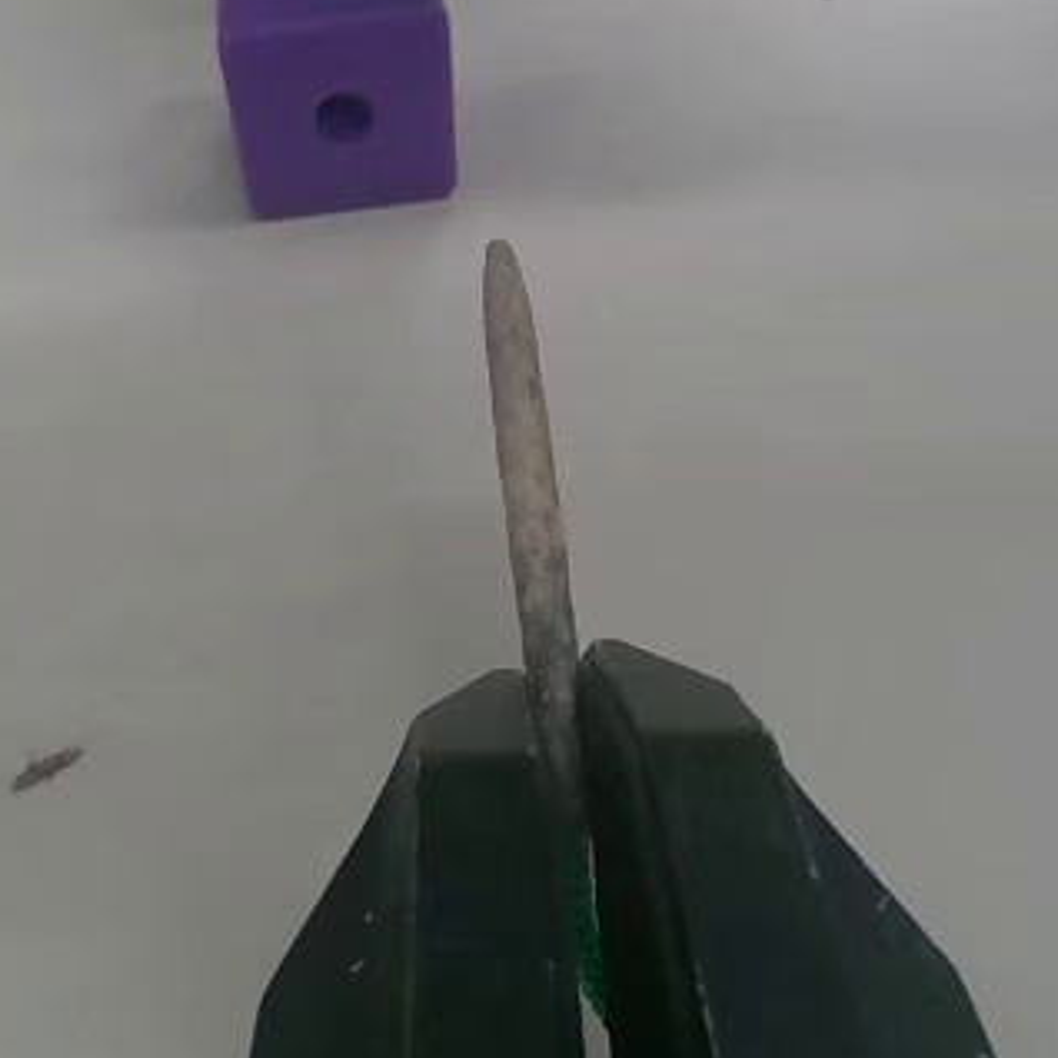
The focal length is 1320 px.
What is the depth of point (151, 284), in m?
0.173
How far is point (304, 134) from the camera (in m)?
0.170
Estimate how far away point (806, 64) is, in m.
0.196
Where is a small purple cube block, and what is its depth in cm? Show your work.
Position in the image: (334, 21)
Edges: (225, 71), (447, 45)
Span in pixels = √((447 - 225)² + (71 - 45)²) = 224 px
Real span ≈ 2.8 cm
Depth = focal length · real span / span in pixels = 1320 · 2.8 / 224 = 16.5 cm
